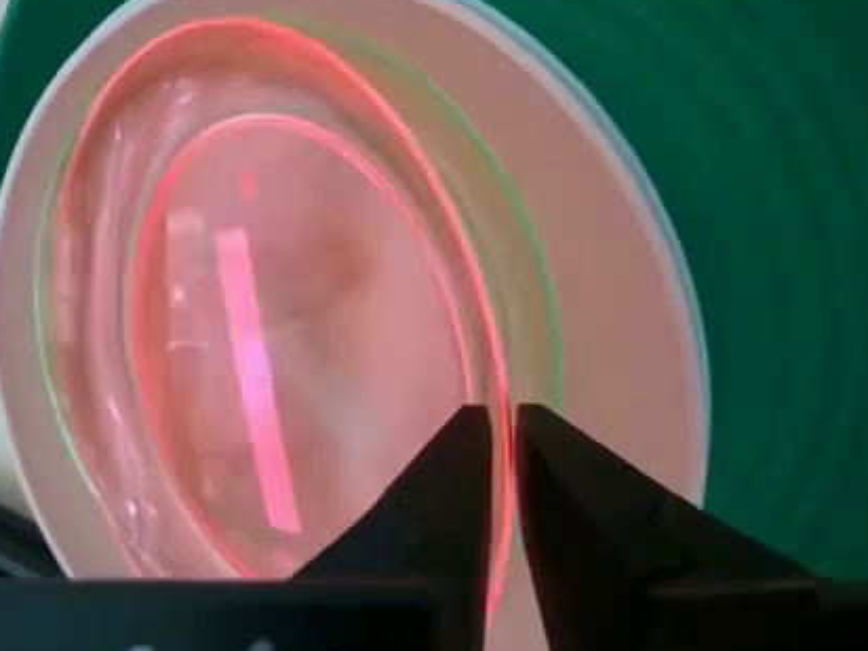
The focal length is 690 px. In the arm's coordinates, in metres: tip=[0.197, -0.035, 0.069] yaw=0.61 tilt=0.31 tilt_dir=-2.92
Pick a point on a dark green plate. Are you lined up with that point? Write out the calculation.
Dark green plate: pixel (850, 211)
Spot straight below the gripper: (528, 381)
Error right in the picture ≈ 0.057 m
Error up in the picture ≈ 0.035 m
Picture right, in the arm's axes = (cos(yaw), sin(yaw)) = (cos(0.61), sin(0.61)) = (0.820, 0.573)
Picture up, in the arm's axes = (-sin(yaw), cos(yaw)) = (-0.573, 0.820)
Move = error right × picture right + error up × picture up = 0.057 × (0.820, 0.573) + 0.035 × (-0.573, 0.820) = (0.027, 0.061) m
New position = tip + move = (0.197, -0.035) + (0.027, 0.061) = (0.224, 0.026) m
Length of the move = √(0.027² + 0.061²) = 0.067 m
Lined up (within 0.02 m)? 0.067 ≥ 0.02, so no
